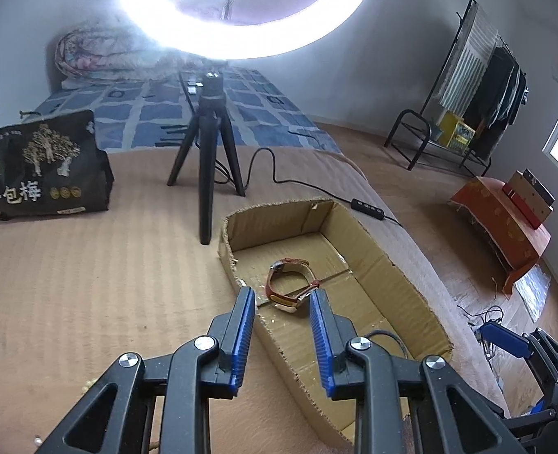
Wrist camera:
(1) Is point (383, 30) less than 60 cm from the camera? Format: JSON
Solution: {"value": false}
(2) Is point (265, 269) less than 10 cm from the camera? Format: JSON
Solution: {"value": false}
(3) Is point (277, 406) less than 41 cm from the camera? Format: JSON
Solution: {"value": true}
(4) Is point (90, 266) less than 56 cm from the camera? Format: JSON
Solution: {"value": true}
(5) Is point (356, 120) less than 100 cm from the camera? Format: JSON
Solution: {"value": false}
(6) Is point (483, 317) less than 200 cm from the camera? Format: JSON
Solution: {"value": true}
